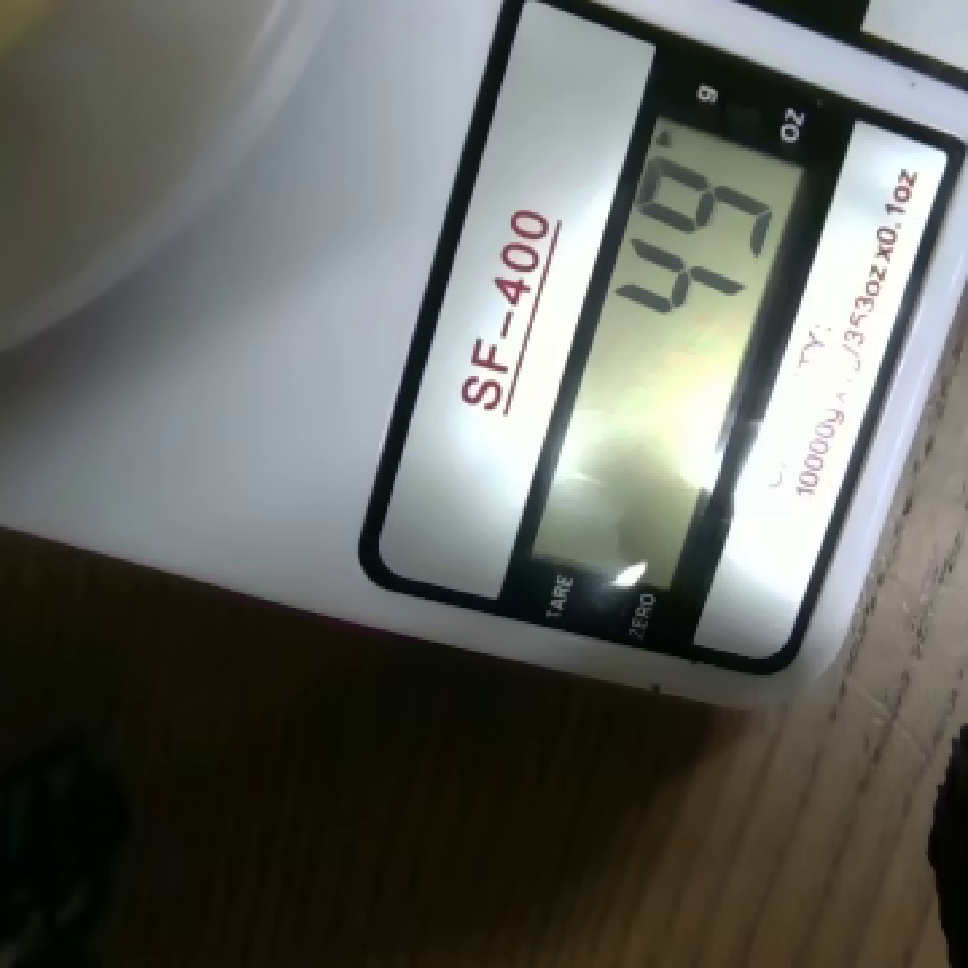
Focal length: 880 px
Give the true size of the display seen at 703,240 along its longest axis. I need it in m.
about 0.051 metres
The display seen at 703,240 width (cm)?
about 1.8 centimetres
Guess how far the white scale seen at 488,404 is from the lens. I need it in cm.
about 9.9 centimetres
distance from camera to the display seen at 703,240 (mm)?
about 100 millimetres
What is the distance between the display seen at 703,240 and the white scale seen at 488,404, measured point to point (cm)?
about 3.1 centimetres
